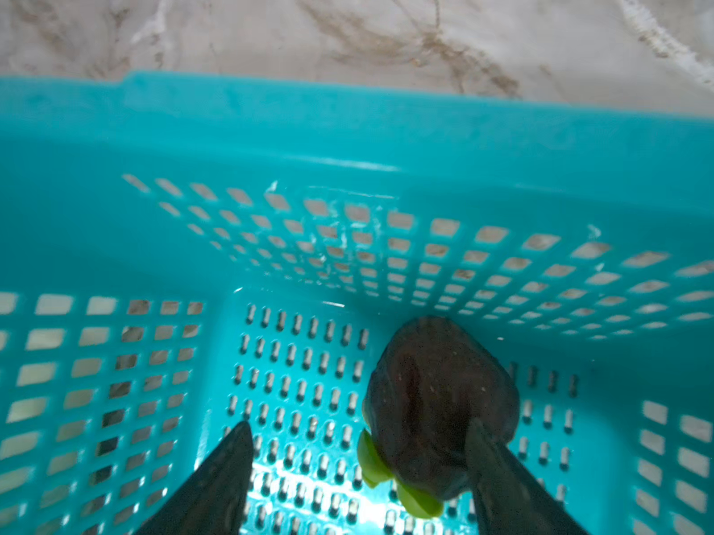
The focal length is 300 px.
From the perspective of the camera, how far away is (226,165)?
0.213ft

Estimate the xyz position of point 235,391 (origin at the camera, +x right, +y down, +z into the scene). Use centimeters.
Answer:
(-6.4, 6.2, 16.0)

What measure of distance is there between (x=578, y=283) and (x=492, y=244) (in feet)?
0.10

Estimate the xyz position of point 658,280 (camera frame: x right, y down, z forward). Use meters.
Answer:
(0.071, 0.003, 0.070)

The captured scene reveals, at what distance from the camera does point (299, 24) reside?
181mm

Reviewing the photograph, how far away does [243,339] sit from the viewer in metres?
0.16

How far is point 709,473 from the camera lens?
9.7cm

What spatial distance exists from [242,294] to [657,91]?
0.768 ft

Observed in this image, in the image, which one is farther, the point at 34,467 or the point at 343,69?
the point at 343,69

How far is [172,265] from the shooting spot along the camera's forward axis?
0.13m

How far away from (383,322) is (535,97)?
136mm

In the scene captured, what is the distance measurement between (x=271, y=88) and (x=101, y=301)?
4.06 inches

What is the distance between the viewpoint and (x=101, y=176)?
0.08 meters

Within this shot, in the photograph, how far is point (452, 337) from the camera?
4.73 inches

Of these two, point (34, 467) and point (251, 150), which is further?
point (34, 467)

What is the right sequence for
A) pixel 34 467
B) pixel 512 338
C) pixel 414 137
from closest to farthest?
1. pixel 414 137
2. pixel 34 467
3. pixel 512 338

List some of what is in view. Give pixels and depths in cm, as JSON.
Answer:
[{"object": "brown fruit", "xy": [438, 402], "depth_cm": 10.7}]

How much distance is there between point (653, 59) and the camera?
0.488ft
